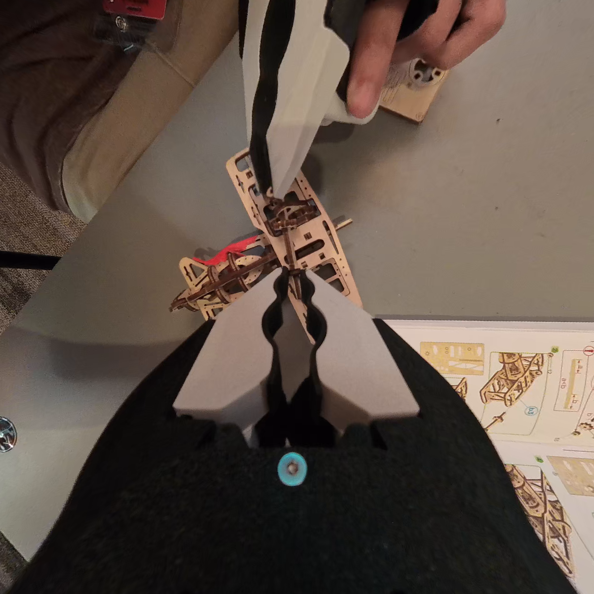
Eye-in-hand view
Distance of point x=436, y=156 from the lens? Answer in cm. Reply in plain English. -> The depth of point x=436, y=156 is 18.6 cm.
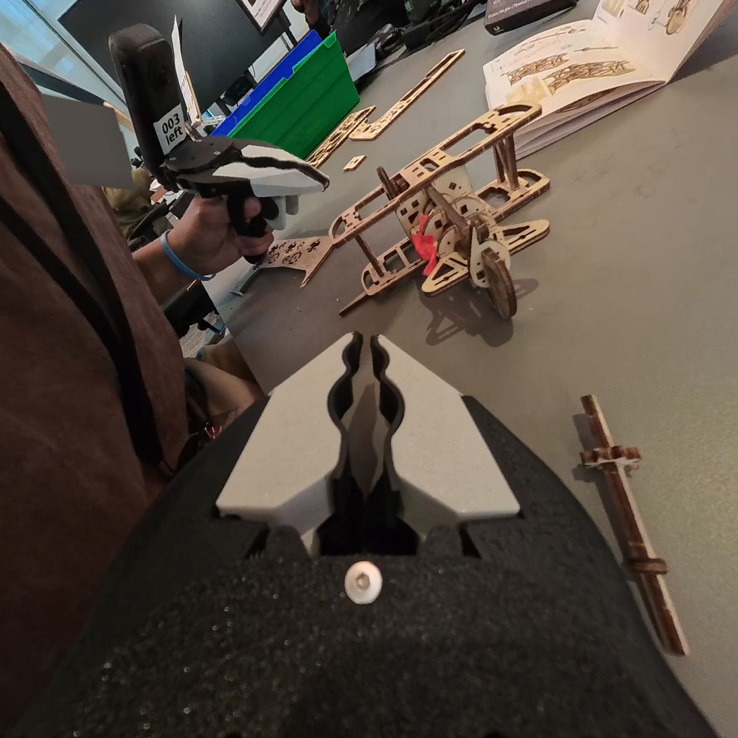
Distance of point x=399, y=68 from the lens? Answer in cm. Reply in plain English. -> The depth of point x=399, y=68 is 58.0 cm.
